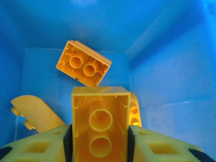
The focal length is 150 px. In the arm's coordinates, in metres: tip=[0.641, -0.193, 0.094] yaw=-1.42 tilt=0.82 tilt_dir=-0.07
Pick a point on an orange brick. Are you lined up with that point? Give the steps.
Orange brick: pixel (100, 118)
Spot straight below the gripper: (99, 132)
Error right in the picture ≈ -0.002 m
Error up in the picture ≈ 0.008 m
Picture right, in the arm's axes = (cos(yaw), sin(yaw)) = (cos(-1.42), sin(-1.42)) = (0.150, -0.989)
Picture up, in the arm's axes = (-sin(yaw), cos(yaw)) = (0.989, 0.150)
Move = error right × picture right + error up × picture up = -0.002 × (0.150, -0.989) + 0.008 × (0.989, 0.150) = (0.008, 0.003) m
Goal = tip + move = (0.641, -0.193) + (0.008, 0.003) = (0.649, -0.190) m
Distance to move = √(0.008² + 0.003²) = 0.009 m
Lined up (within 0.02 m)? 0.009 < 0.02, so yes
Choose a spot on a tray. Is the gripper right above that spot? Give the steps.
Tray: pixel (164, 63)
Spot straight below the gripper: (99, 132)
Error right in the picture ≈ 0.055 m
Error up in the picture ≈ 0.054 m
Picture right, in the arm's axes = (cos(yaw), sin(yaw)) = (cos(-1.42), sin(-1.42)) = (0.150, -0.989)
Picture up, in the arm's axes = (-sin(yaw), cos(yaw)) = (0.989, 0.150)
Move = error right × picture right + error up × picture up = 0.055 × (0.150, -0.989) + 0.054 × (0.989, 0.150) = (0.062, -0.046) m
Goal = tip + move = (0.641, -0.193) + (0.062, -0.046) = (0.703, -0.239) m
Distance to move = √(0.062² + (-0.046)²) = 0.077 m
Lined up (within 0.02 m)? 0.077 ≥ 0.02, so no
